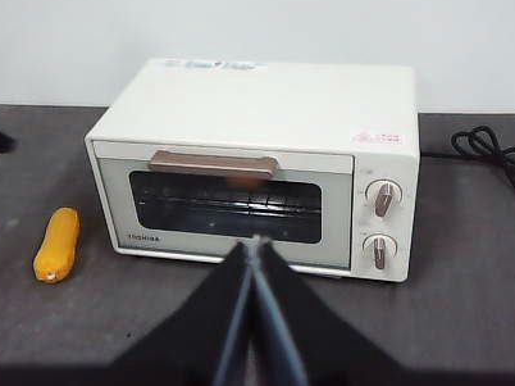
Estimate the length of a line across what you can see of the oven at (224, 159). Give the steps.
True span ≈ 35.2 cm
Edges: (87, 147), (417, 176)
Span in pixels = √((417 - 87)² + (176 - 147)²) = 331 px
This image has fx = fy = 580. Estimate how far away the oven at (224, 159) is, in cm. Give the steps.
Depth = focal length × true span / span in pixels = 580 × 35.2 / 331 = 61.7 cm
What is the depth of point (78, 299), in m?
0.69
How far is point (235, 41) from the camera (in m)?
1.01
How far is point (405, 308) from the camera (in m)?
0.66
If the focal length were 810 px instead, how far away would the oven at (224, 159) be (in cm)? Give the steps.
Depth = focal length × true span / span in pixels = 810 × 35.2 / 331 = 86.1 cm
